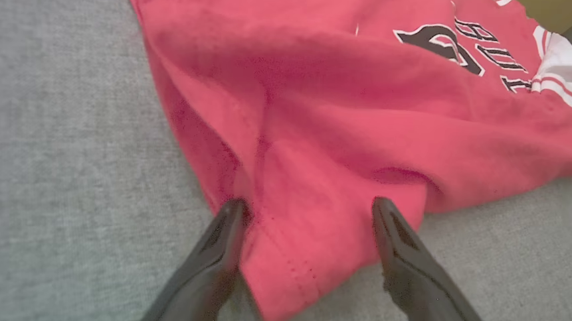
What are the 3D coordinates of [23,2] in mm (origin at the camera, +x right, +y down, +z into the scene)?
(-89, -54, 116)

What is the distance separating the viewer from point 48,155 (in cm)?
9.3

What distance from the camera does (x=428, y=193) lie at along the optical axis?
0.425 feet

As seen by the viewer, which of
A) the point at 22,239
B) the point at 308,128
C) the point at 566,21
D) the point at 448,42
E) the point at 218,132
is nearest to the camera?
the point at 22,239

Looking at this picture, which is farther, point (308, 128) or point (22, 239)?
point (308, 128)

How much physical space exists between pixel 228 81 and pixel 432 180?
8.7 cm

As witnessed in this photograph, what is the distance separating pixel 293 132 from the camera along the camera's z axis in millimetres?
126

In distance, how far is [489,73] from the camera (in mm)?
221

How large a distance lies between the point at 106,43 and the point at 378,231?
0.113 meters

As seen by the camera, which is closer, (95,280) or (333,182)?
(95,280)

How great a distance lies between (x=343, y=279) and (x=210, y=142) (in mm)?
61

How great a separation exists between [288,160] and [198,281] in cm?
5.6

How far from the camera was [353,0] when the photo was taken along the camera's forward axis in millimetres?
190

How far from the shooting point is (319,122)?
125mm

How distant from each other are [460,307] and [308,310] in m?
0.048

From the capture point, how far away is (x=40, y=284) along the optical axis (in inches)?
3.04

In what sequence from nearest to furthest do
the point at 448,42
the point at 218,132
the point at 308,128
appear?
1. the point at 218,132
2. the point at 308,128
3. the point at 448,42

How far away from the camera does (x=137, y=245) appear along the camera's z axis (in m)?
0.089

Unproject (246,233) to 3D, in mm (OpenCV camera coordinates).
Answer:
(-12, 22, 100)

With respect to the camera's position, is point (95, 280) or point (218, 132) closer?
point (95, 280)

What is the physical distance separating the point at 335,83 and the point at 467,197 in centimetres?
7.6

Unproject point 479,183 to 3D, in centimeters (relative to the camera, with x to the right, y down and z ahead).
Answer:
(8.7, 1.0, 14.0)

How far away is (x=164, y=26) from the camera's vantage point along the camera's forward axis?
0.106m
